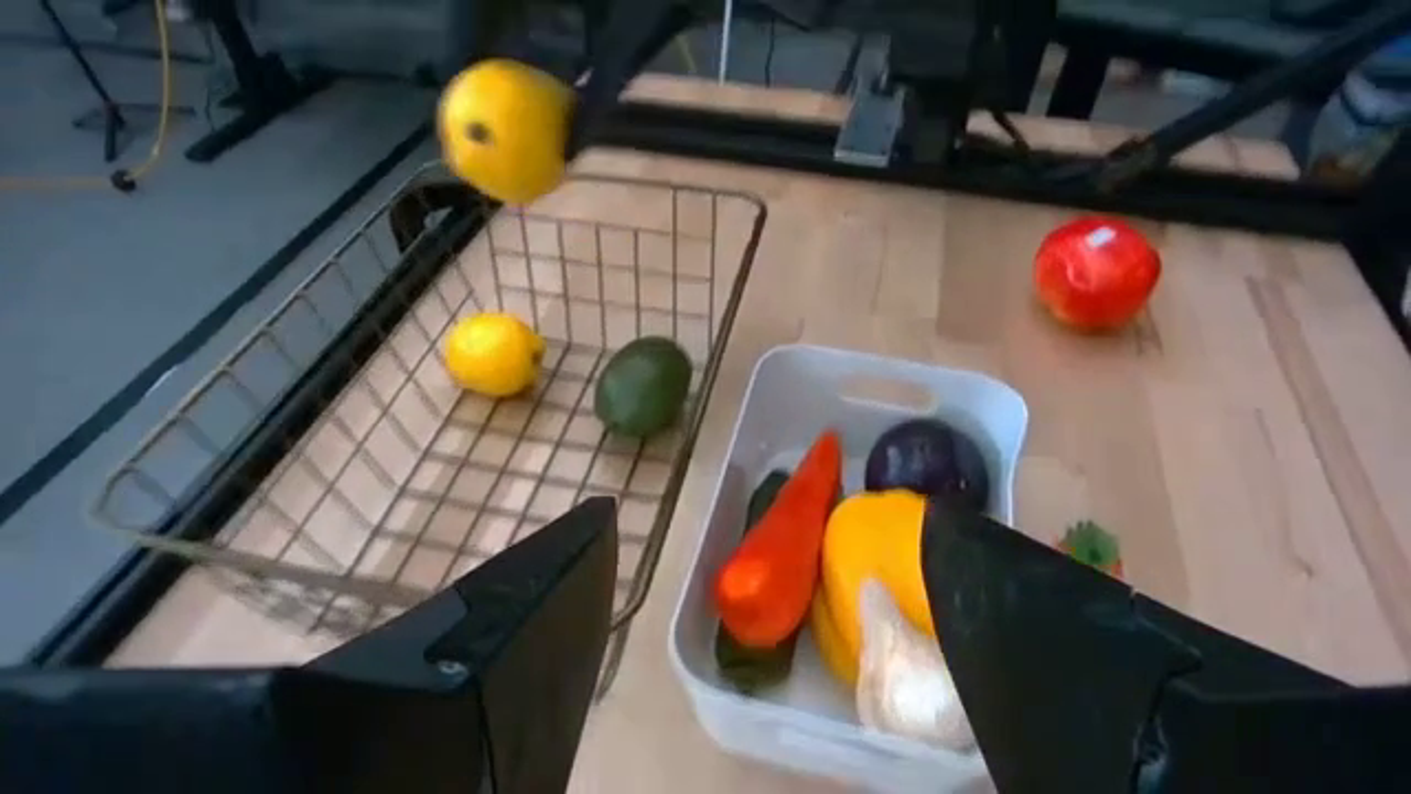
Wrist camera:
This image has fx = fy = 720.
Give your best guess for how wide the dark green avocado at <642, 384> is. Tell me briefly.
Around 65 mm, I'd say.
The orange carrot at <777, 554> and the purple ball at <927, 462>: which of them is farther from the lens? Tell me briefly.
the purple ball
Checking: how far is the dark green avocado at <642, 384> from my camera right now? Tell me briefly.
About 413 mm.
